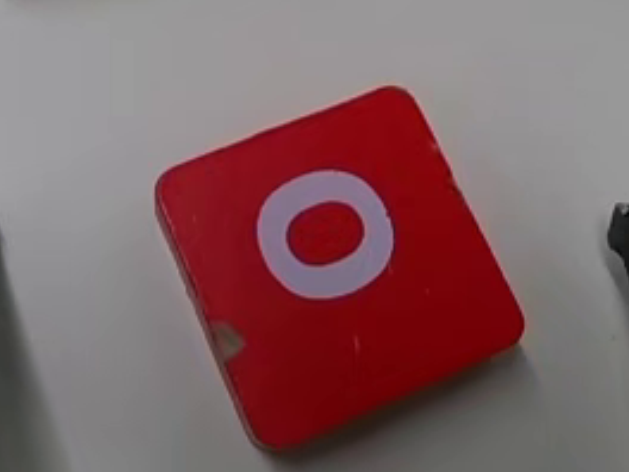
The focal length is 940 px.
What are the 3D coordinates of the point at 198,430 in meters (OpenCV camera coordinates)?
(-0.012, 0.020, 0.098)

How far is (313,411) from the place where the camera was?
9.2cm

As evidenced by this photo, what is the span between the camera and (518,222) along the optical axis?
10.8cm

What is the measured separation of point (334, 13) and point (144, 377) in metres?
0.048

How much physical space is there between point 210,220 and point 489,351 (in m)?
0.030

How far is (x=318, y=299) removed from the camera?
9.4 centimetres

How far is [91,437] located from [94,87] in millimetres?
39

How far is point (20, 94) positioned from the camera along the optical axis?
0.103 meters

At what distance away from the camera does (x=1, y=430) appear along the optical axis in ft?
0.310

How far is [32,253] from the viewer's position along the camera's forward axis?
99 millimetres

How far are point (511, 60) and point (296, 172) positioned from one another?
33 millimetres

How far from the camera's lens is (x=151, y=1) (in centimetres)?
10.8

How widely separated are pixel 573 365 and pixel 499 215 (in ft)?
0.058

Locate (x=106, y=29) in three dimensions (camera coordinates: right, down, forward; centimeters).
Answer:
(-2.4, -2.4, 10.7)

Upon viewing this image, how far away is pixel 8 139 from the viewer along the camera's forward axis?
102mm

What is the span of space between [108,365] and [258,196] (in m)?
0.024

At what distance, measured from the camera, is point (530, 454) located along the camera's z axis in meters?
0.103

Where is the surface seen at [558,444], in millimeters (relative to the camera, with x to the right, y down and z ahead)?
(25, 22, 104)
